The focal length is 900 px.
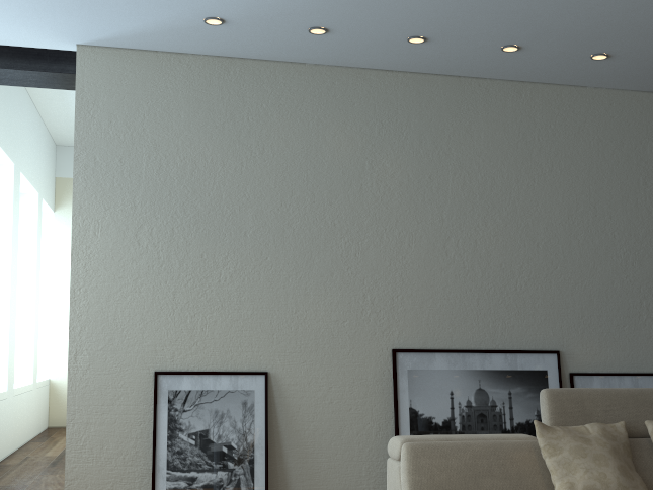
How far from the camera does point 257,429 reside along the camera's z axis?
5573 mm

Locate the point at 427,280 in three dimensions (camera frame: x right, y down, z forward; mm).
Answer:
(675, 239, 5953)

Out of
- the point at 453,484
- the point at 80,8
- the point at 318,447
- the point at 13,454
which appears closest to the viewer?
the point at 453,484

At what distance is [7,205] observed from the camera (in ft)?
31.1

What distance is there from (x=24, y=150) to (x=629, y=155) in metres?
6.69

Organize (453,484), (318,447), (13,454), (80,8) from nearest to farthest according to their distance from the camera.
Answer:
(453,484) → (80,8) → (318,447) → (13,454)

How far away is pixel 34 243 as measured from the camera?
36.9 feet

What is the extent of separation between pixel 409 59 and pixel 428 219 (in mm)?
1043

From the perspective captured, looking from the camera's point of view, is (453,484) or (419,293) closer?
(453,484)

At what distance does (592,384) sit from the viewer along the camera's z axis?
6.05m

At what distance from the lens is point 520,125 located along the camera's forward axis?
6.19 meters

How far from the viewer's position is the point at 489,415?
230 inches

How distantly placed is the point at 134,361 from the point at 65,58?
79.8 inches

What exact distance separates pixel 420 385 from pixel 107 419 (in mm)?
1976

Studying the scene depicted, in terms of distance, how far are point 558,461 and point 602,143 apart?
2.89m

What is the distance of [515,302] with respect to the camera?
605cm

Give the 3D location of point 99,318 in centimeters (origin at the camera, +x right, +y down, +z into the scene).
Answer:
(-138, 45, 556)

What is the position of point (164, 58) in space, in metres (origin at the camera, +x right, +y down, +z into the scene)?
(-1.02, -1.17, 5.81)

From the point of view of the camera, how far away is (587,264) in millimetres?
6170

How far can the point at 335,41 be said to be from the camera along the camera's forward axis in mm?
5528

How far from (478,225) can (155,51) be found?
7.79 ft

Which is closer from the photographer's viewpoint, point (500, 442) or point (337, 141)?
point (500, 442)

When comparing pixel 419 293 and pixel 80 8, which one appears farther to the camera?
pixel 419 293
